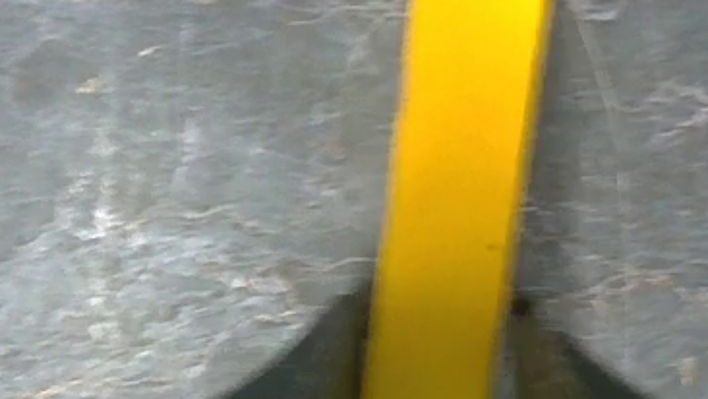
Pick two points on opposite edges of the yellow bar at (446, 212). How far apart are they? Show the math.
Physical span: about 2.3 cm
Opposite edges: (388, 205), (517, 222)
Apparent span = sqrt((517 - 388)^2 + (222 - 205)^2) = 130 px
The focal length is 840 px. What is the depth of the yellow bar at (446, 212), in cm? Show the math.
Distance from the camera = focal length * physical span / apparent span = 840 * 2.3 / 130 = 14.9 cm
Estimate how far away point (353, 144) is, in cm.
15.0
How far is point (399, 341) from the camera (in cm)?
14.9
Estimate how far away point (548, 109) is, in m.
0.151
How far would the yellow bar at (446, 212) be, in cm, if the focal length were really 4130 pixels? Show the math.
Distance from the camera = focal length * physical span / apparent span = 4130 * 2.3 / 130 = 73.1 cm
